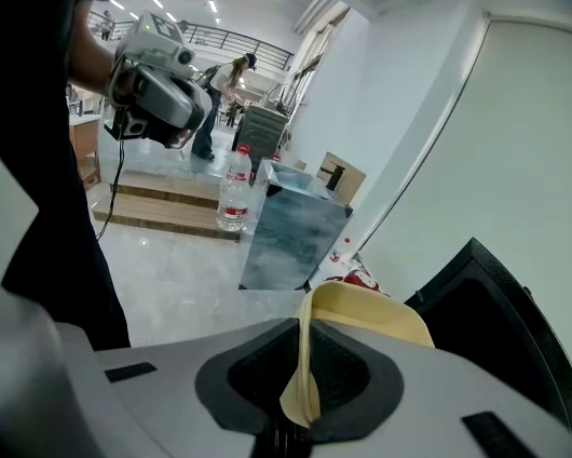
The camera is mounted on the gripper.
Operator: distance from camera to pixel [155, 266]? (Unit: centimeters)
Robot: 99.6 cm
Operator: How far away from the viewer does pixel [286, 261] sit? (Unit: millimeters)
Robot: 1042 mm
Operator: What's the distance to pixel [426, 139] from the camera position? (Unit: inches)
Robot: 26.6 in
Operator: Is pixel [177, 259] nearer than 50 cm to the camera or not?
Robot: no
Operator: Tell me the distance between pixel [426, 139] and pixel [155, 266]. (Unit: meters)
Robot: 1.898 m
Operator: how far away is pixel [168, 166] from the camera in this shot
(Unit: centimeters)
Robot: 160.2 cm
